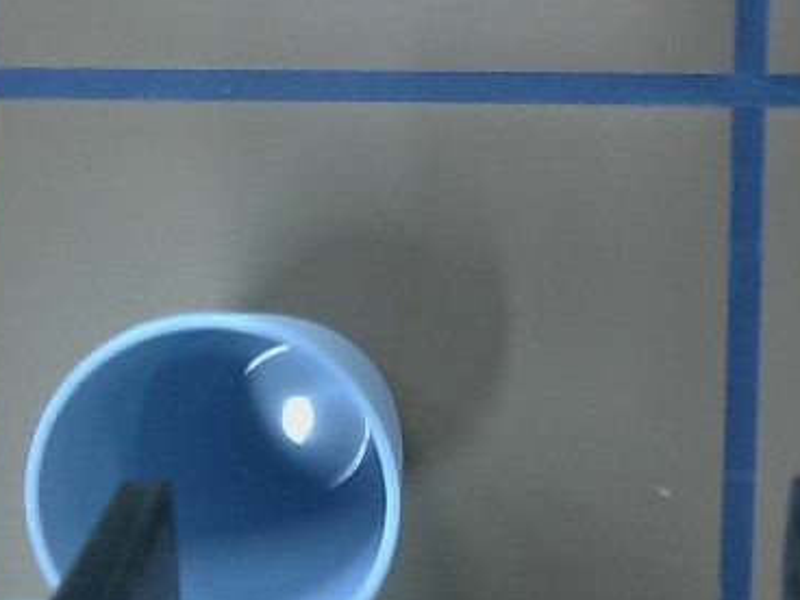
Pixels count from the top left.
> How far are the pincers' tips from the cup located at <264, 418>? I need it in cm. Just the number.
15.9
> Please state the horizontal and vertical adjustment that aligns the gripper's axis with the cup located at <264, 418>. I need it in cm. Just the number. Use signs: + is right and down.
[-5.7, 4.0]
